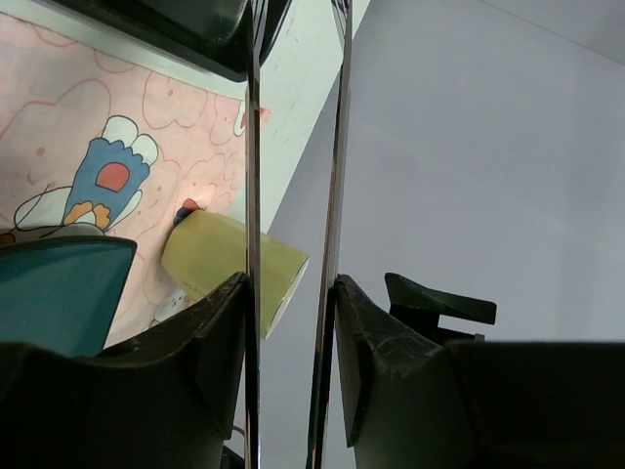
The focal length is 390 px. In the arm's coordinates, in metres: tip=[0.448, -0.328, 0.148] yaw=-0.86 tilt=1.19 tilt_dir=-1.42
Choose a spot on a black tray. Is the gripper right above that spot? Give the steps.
Black tray: at (200, 31)
Spot straight below the gripper: (30, 157)
Gap right in the image: about 0.112 m
Gap up in the image: about -0.050 m (as if seen from straight overhead; perspective puts the point's pixel above the landing spot)
Image right, in the arm's axes = (cos(yaw), sin(yaw)) = (cos(-0.86), sin(-0.86)) = (0.652, -0.758)
Image up, in the arm's axes = (-sin(yaw), cos(yaw)) = (0.758, 0.652)
Move = gap right * image right + gap up * image up = 0.112 * (0.652, -0.758) + (-0.050) * (0.758, 0.652) = (0.035, -0.117) m
Goal = tip + move = (0.448, -0.328) + (0.035, -0.117) = (0.483, -0.445) m
Distance to move = sqrt(0.035^2 + (-0.117)^2) = 0.122 m
Lined up (within 0.02 m)? 0.122 >= 0.02, so no
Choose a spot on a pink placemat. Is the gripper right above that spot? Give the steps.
Pink placemat: at (111, 144)
Spot straight below the gripper: (30, 157)
Gap right in the image: about 0.026 m
Gap up in the image: about -0.040 m (as if seen from straight overhead; perspective puts the point's pixel above the landing spot)
Image right, in the arm's axes = (cos(yaw), sin(yaw)) = (cos(-0.86), sin(-0.86)) = (0.652, -0.758)
Image up, in the arm's axes = (-sin(yaw), cos(yaw)) = (0.758, 0.652)
Move = gap right * image right + gap up * image up = 0.026 * (0.652, -0.758) + (-0.040) * (0.758, 0.652) = (-0.013, -0.046) m
Goal = tip + move = (0.448, -0.328) + (-0.013, -0.046) = (0.435, -0.374) m
Distance to move = sqrt((-0.013)^2 + (-0.046)^2) = 0.048 m
Lined up (within 0.02 m)? 0.048 >= 0.02, so no
